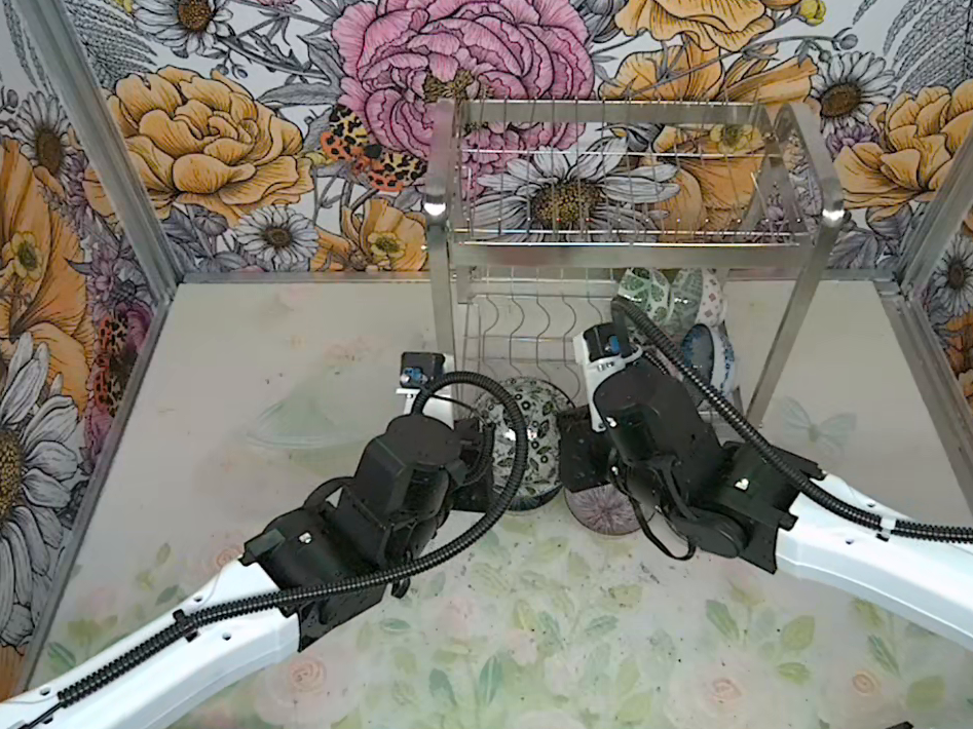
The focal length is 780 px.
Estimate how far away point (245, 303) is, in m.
1.195
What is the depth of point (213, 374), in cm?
109.7
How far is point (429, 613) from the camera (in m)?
0.892
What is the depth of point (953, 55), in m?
1.003
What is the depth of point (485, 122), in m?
1.057
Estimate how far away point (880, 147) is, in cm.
110.4
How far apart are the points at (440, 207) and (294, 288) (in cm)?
55.6
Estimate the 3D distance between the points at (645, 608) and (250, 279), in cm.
79.0
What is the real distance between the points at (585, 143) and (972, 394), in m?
0.672
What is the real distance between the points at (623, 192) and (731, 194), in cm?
16.4
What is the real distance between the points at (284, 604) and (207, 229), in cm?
82.9
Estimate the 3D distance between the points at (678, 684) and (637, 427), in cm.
41.6
